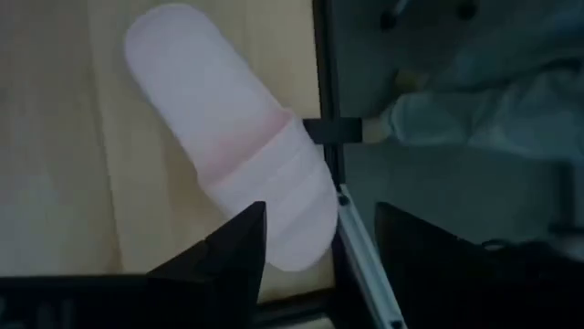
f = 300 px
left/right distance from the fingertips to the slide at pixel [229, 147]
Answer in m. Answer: Left: 0.07 m.
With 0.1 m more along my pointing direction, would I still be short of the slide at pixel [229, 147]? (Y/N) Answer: Y.
